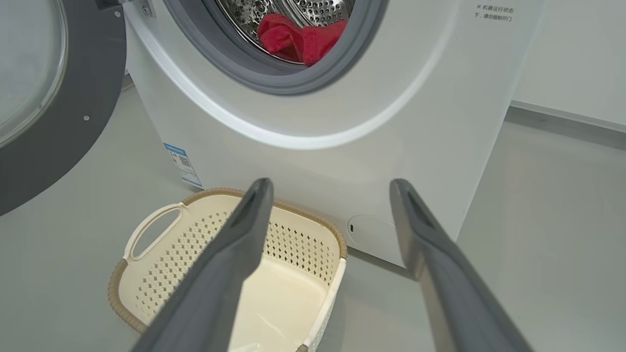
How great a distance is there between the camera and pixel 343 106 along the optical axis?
0.360 meters

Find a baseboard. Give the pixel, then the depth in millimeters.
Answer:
[598, 118], 699 millimeters

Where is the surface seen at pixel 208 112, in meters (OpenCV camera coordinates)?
(-0.163, -0.099, 0.466)

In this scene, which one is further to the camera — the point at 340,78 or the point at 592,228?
the point at 592,228

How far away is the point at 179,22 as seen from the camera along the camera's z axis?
1.303 ft

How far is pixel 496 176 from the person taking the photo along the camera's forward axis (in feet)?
2.205

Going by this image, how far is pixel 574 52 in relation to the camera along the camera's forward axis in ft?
2.093

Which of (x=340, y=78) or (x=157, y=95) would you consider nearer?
(x=340, y=78)

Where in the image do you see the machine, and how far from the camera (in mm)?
[417, 93], 287 mm

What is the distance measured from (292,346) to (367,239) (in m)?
0.185

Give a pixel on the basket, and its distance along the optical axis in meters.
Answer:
[112, 295], 0.356 meters

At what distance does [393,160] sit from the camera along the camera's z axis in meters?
0.355

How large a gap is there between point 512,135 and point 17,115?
3.205ft

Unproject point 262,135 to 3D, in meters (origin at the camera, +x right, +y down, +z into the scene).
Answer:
(-0.076, -0.060, 0.451)

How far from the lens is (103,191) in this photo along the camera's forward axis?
27.40 inches

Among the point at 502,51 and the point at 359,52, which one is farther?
the point at 359,52

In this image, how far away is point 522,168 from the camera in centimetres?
68.3

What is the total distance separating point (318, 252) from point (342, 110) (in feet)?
0.732

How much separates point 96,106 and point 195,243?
0.827 feet

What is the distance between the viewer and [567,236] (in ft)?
1.792
